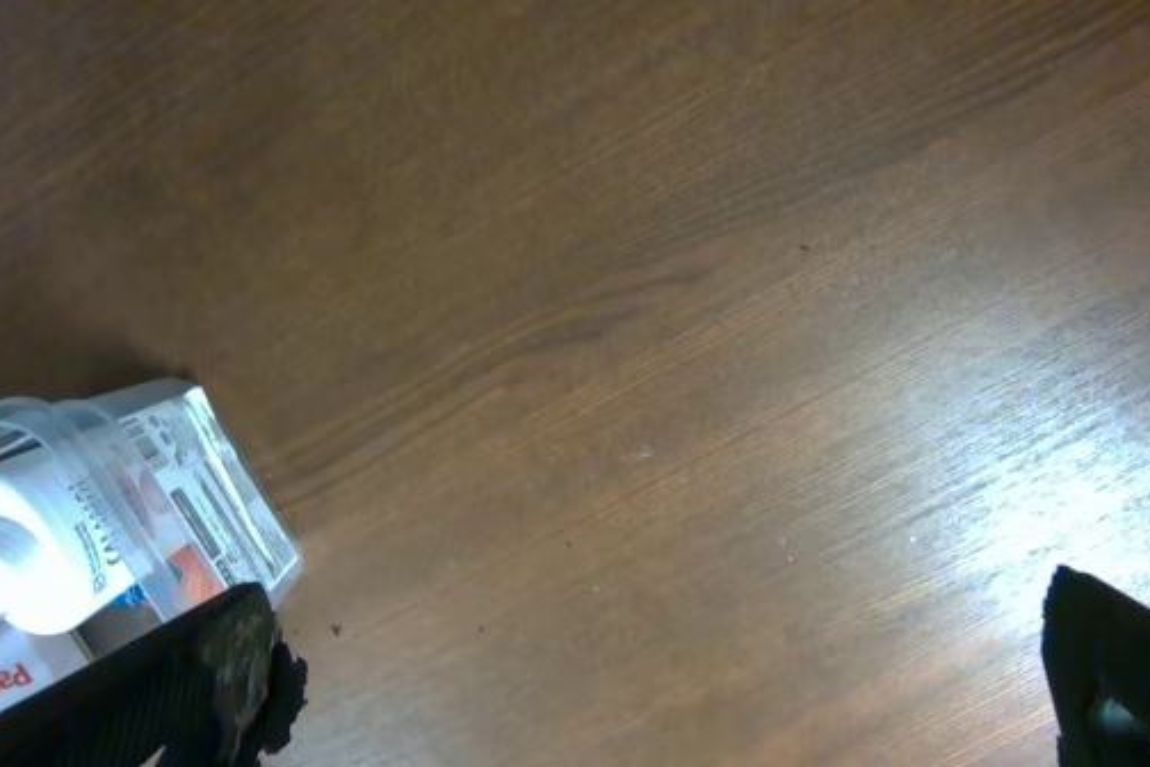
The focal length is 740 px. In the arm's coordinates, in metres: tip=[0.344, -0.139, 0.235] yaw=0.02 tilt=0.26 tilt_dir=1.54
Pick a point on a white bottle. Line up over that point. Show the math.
White bottle: at (30, 569)
Spot straight below the gripper: (626, 342)
Offset right in the image ≈ -0.199 m
Offset up in the image ≈ -0.062 m
Image right, in the arm's axes = (cos(yaw), sin(yaw)) = (cos(0.02), sin(0.02)) = (1.000, 0.020)
Image up, in the arm's axes = (-sin(yaw), cos(yaw)) = (-0.020, 1.000)
Move = offset right · image right + offset up · image up = -0.199 · (1.000, 0.020) + (-0.062) · (-0.020, 1.000) = (-0.198, -0.066) m
New position = tip + move = (0.344, -0.139) + (-0.198, -0.066) = (0.146, -0.205) m
Length of the move = √((-0.198)² + (-0.066)²) = 0.209 m
Lined up already (within 0.02 m)? 0.209 ≥ 0.02, so no
